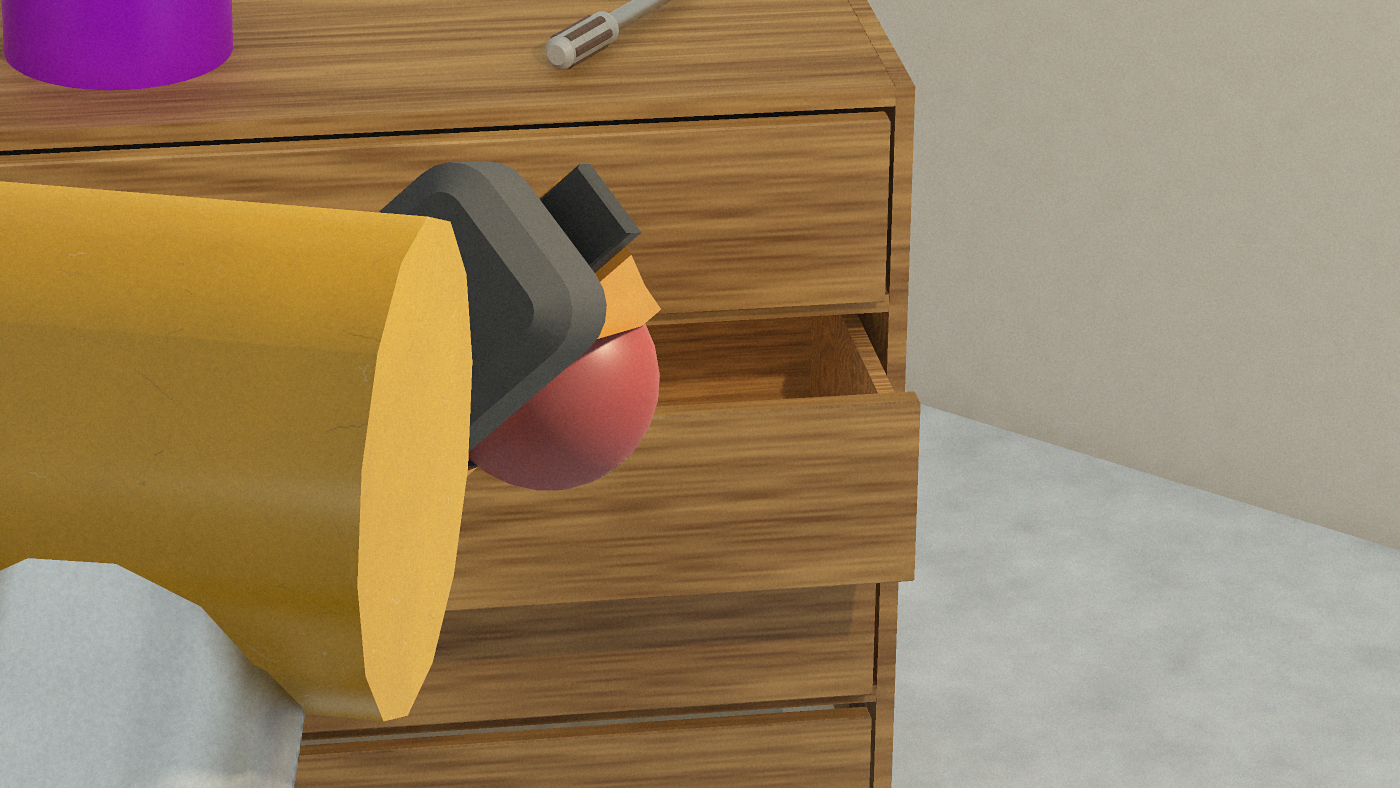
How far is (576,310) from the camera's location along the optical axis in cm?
87.2

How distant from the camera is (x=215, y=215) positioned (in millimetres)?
679

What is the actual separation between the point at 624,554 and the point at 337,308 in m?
1.730

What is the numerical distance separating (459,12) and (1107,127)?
80.6cm

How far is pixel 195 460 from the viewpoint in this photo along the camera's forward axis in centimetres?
65.7

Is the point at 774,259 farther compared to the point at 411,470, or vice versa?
the point at 774,259

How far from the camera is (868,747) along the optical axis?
2555 mm

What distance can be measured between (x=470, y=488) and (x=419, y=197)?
149.1cm

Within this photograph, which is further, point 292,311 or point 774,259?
point 774,259

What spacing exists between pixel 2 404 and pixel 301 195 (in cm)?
172.3

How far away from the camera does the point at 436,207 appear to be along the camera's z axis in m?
0.872

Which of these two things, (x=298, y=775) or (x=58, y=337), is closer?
(x=58, y=337)

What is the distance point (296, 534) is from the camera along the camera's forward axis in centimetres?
65.7

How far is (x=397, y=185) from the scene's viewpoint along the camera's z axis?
2385 millimetres

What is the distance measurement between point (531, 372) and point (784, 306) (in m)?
1.574

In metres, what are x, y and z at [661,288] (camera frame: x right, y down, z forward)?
(-0.018, -0.050, 2.430)

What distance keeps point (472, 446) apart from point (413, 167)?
149.7 centimetres

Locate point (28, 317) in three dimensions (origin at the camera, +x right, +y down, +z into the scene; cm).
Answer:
(-8.7, -1.0, 66.4)

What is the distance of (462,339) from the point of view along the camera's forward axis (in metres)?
0.710

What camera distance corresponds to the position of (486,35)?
2475 millimetres

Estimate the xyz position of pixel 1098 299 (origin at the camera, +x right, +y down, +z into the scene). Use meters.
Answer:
(0.254, -0.060, 3.267)
